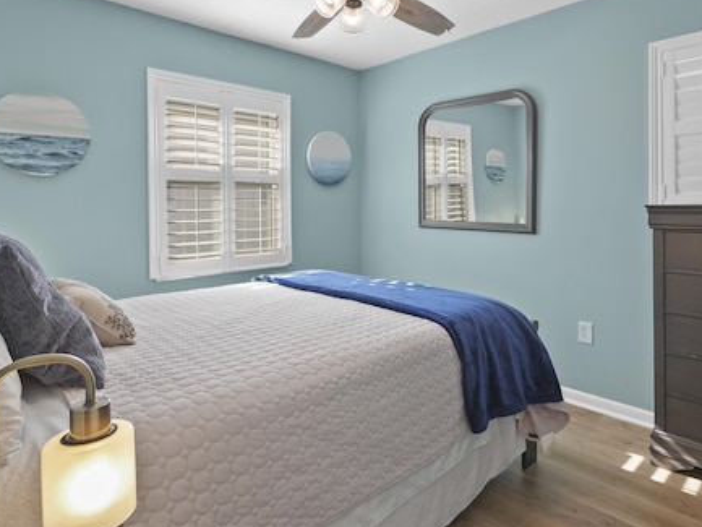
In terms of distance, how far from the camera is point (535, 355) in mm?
2115

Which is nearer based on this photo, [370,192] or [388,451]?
[388,451]

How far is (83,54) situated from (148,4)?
0.51 m

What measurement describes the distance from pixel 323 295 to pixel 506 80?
206 cm

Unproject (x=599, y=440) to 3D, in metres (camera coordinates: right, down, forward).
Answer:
(1.34, 0.94, 2.62)

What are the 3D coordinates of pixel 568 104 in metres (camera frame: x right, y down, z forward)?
(1.40, -1.03, 2.95)

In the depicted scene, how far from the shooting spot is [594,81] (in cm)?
281

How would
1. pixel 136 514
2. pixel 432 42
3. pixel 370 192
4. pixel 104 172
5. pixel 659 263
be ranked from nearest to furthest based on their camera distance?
pixel 136 514
pixel 659 263
pixel 104 172
pixel 432 42
pixel 370 192

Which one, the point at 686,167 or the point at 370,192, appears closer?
the point at 686,167

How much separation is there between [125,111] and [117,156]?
0.30m

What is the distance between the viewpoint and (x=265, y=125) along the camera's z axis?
3.76 metres

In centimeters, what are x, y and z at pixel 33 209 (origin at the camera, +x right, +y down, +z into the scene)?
(-181, -32, 278)

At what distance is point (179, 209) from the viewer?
132 inches

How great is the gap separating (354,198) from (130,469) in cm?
379

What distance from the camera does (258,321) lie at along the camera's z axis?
78.9 inches

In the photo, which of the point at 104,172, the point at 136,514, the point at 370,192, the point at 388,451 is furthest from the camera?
the point at 370,192

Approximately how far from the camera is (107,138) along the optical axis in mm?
2991

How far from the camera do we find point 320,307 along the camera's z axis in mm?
2257

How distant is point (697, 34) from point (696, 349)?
164cm

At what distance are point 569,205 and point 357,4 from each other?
73.6 inches

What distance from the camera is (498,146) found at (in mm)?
3350

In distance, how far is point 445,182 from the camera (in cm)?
375

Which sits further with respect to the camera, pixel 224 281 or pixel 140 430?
pixel 224 281
